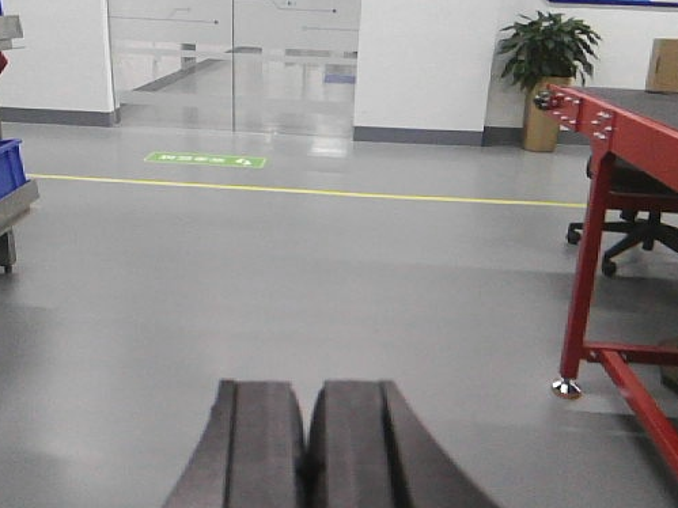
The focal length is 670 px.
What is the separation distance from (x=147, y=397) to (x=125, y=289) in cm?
72.2

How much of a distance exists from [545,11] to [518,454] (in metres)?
4.252

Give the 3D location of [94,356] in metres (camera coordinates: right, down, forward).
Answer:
(-0.722, 0.304, 1.959)

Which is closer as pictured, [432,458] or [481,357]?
[432,458]

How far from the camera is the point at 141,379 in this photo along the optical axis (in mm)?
1859

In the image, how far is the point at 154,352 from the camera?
1997mm

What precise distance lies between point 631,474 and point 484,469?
13.49 inches

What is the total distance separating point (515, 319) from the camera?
2362mm

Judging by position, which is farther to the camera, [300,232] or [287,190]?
[287,190]

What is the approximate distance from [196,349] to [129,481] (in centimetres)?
59.4

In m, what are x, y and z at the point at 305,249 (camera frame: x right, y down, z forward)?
(-0.146, -0.020, 2.884)

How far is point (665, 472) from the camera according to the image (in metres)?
1.640

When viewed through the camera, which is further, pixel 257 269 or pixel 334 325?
pixel 257 269

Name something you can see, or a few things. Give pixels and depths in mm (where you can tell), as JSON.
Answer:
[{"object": "black office chair", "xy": [647, 222]}, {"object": "red table", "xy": [633, 112], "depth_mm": 1710}]

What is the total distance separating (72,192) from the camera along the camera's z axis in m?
3.516

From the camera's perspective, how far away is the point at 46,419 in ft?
5.452

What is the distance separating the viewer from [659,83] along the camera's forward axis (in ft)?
6.878

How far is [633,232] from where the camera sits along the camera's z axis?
2.861m
